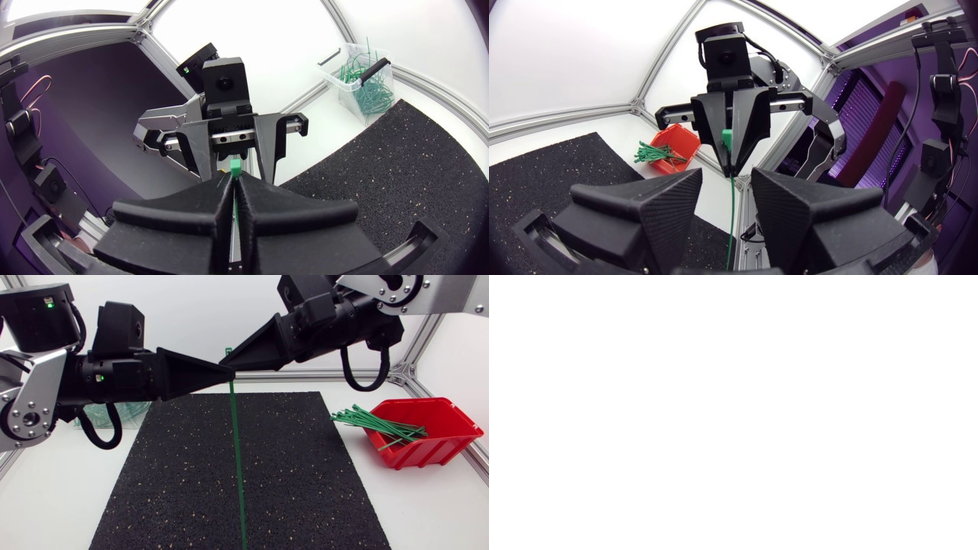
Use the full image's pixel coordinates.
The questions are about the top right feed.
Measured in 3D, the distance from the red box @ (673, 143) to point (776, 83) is 59.3 cm.
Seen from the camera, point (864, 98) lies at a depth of 214.5 cm.
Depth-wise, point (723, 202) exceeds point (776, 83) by 38.1 cm.
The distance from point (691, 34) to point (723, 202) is 78.2 cm.
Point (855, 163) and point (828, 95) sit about 113.7 cm from each other.
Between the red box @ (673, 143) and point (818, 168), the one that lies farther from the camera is the red box @ (673, 143).
